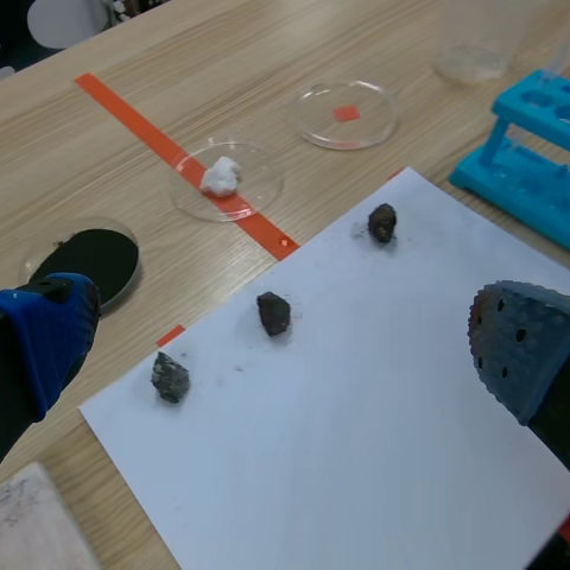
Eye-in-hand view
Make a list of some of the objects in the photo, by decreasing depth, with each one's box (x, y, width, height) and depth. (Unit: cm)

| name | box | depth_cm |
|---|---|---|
| red object | [334, 104, 26, 18] | 41.3 |
| clear petri dish | [292, 81, 106, 69] | 41.0 |
| clear plastic cup | [433, 0, 111, 83] | 39.5 |
| clear petri dish | [169, 139, 115, 83] | 37.5 |
| white rock | [201, 157, 40, 40] | 36.1 |
| red object | [75, 74, 224, 186] | 34.8 |
| clear petri dish | [18, 217, 124, 99] | 34.5 |
| black round disc | [30, 229, 109, 79] | 33.9 |
| dark rock | [368, 203, 29, 40] | 31.7 |
| dark rock | [256, 292, 35, 45] | 28.6 |
| dark rock | [152, 352, 38, 52] | 26.6 |

